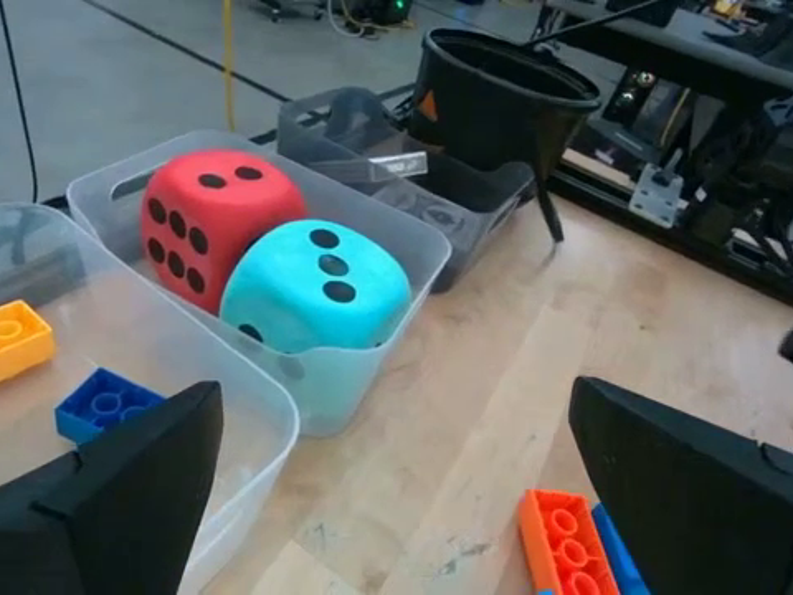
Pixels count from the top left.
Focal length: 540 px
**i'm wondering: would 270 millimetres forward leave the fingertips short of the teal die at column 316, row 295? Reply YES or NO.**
NO

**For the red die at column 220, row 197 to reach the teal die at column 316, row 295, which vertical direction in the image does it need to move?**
down

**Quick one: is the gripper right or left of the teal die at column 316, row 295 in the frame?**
right

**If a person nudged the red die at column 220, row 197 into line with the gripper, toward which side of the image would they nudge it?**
right

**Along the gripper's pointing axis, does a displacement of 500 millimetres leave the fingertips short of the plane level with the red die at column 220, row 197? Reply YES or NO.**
NO

